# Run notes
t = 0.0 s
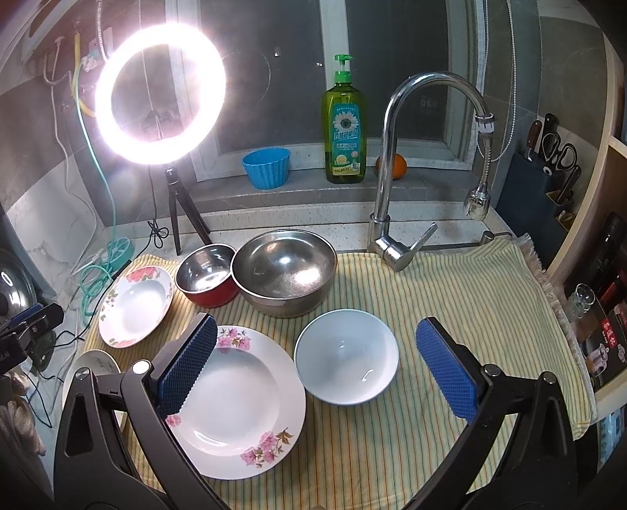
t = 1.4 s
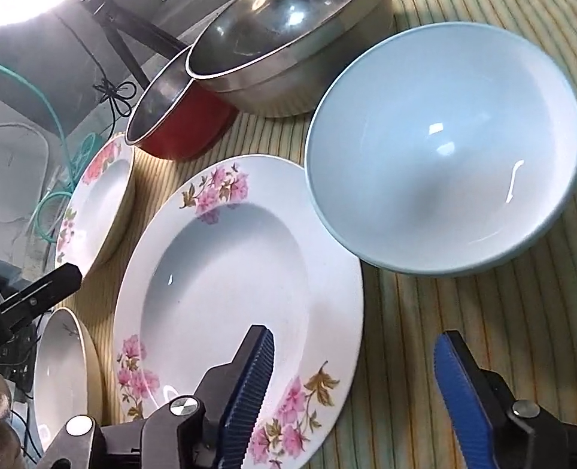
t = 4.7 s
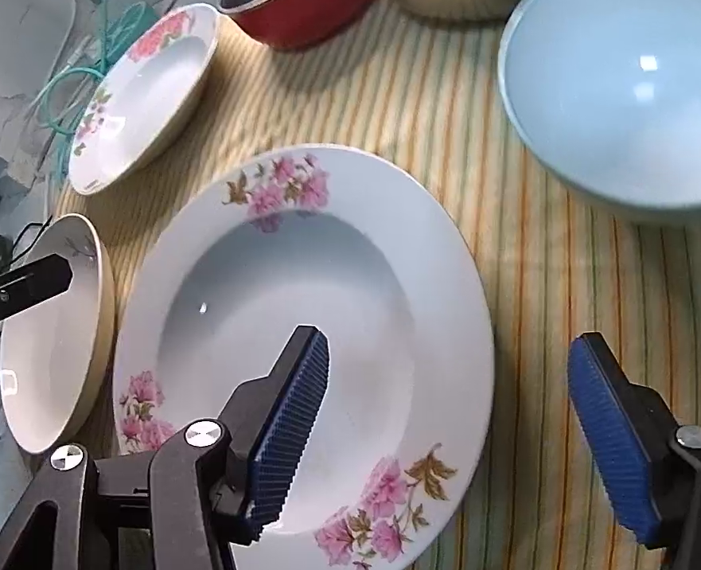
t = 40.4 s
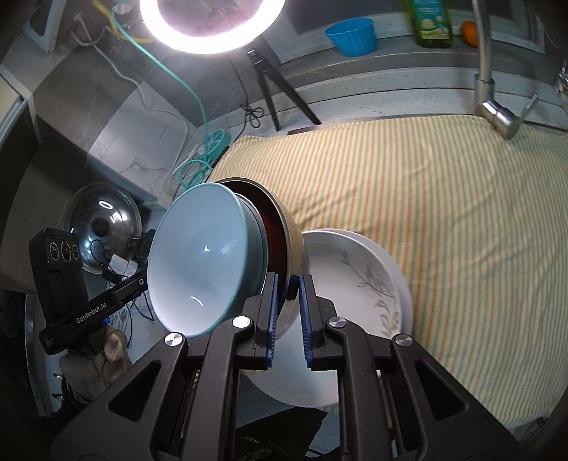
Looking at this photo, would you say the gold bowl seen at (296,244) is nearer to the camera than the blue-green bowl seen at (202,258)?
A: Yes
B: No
A
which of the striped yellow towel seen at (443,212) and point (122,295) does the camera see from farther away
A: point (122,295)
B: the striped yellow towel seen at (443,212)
B
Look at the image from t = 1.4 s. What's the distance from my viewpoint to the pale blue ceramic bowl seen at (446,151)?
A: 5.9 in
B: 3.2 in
A
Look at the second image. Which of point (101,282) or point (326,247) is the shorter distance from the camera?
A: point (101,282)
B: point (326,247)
B
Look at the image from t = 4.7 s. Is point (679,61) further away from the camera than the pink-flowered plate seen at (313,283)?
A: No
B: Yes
A
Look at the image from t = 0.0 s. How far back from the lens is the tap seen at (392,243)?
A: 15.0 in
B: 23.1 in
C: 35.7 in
A
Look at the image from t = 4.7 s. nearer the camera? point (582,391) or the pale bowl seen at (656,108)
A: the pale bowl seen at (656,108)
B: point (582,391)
B
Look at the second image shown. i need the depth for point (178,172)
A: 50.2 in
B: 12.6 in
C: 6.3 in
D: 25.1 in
B
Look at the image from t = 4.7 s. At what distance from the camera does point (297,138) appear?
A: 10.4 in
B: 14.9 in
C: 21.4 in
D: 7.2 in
A
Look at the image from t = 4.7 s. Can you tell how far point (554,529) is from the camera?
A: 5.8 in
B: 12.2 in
A
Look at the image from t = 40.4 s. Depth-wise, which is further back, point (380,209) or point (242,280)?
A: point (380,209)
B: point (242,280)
A
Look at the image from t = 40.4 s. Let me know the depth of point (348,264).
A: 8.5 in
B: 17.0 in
A
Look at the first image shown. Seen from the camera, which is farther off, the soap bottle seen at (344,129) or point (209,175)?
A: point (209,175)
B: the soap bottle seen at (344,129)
A
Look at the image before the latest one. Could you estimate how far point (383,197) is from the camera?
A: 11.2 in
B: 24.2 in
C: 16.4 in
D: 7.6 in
D
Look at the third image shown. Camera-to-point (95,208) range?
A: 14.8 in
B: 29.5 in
A
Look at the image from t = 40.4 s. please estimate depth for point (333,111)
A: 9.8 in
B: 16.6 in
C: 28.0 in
B
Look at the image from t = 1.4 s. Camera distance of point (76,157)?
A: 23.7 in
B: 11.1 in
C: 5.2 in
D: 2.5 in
A
